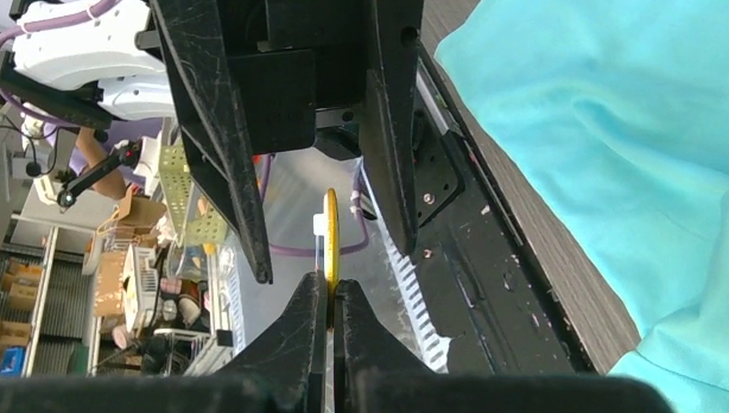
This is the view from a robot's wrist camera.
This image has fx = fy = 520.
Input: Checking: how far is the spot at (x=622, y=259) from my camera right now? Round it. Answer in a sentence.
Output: It's 13 inches away.
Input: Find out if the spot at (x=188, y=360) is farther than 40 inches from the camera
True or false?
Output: True
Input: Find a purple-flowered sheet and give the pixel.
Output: The camera can't see the purple-flowered sheet from here.
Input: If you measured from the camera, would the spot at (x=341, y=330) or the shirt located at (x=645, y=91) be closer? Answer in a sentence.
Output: The spot at (x=341, y=330) is closest.
